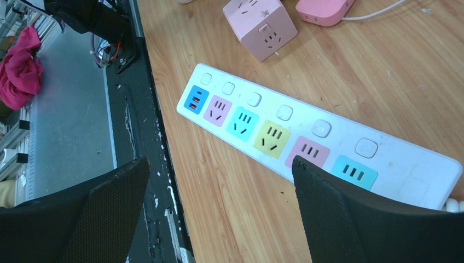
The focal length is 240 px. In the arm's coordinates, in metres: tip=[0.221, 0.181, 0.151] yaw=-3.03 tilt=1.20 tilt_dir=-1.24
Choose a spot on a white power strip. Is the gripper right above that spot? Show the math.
White power strip: at (273, 126)
Spot straight below the gripper: (277, 174)
Offset right in the picture ≈ -0.001 m
Offset up in the picture ≈ 0.051 m
Picture right, in the arm's axes = (cos(yaw), sin(yaw)) = (cos(-3.03), sin(-3.03)) = (-0.994, -0.111)
Picture up, in the arm's axes = (-sin(yaw), cos(yaw)) = (0.111, -0.994)
Move = offset right · picture right + offset up · picture up = -0.001 · (-0.994, -0.111) + 0.051 · (0.111, -0.994) = (0.007, -0.051) m
New position = tip + move = (0.221, 0.181) + (0.007, -0.051) = (0.228, 0.130) m
Distance to move = √(0.007² + (-0.051)²) = 0.051 m
Lined up (within 0.02 m)? 0.051 ≥ 0.02, so no
